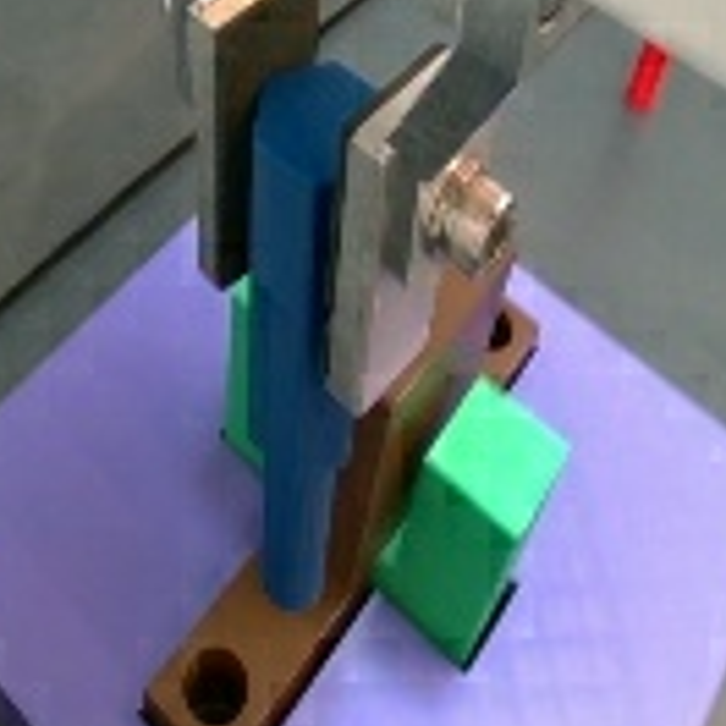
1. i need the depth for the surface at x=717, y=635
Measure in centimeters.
29.2 cm
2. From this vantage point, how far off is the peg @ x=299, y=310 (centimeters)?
13.9 cm
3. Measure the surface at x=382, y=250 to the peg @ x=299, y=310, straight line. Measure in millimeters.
24 mm
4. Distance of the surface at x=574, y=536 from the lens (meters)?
0.302 m
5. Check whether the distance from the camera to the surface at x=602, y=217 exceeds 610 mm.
Nope
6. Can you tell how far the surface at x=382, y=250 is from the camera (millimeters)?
120 mm
